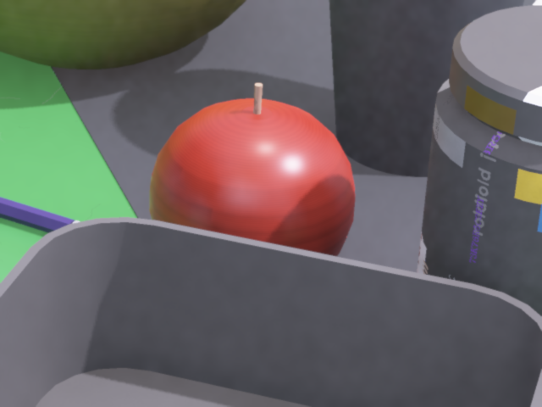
> Depth of the spot at pixel (x=85, y=10) from the viewer? Answer in a sentence.
Seen from the camera, the spot at pixel (x=85, y=10) lies at a depth of 68.6 cm.
> The spot at pixel (x=539, y=0) or the spot at pixel (x=442, y=135), which one's closer? Answer in a sentence.
Between the spot at pixel (x=539, y=0) and the spot at pixel (x=442, y=135), the nearer to the camera turns out to be the spot at pixel (x=442, y=135).
> What's the as-the-crow-flies distance from the spot at pixel (x=85, y=10) to the spot at pixel (x=410, y=141)? Answer in a sentence.
The straight-line distance between the spot at pixel (x=85, y=10) and the spot at pixel (x=410, y=141) is 13.4 cm.
> Work out how far the spot at pixel (x=399, y=200) is from the camera's viewpoint. Answer in a sentence.
From where the picture was taken, the spot at pixel (x=399, y=200) is about 66.4 cm away.
> The spot at pixel (x=322, y=395) and the spot at pixel (x=410, y=141): which of them is farther from the lens? Answer in a sentence.
In terms of distance to the camera, between the spot at pixel (x=322, y=395) and the spot at pixel (x=410, y=141) the larger belongs to the spot at pixel (x=410, y=141).
> At what distance from the camera does the spot at pixel (x=262, y=280) appear? Answer in a sentence.
In this image, the depth of the spot at pixel (x=262, y=280) is roughly 52.6 cm.
> How far off is the spot at pixel (x=399, y=200) from the spot at pixel (x=442, y=135)? Answer in a sentence.
The distance from the spot at pixel (x=442, y=135) to the spot at pixel (x=399, y=200) is 14.4 cm.
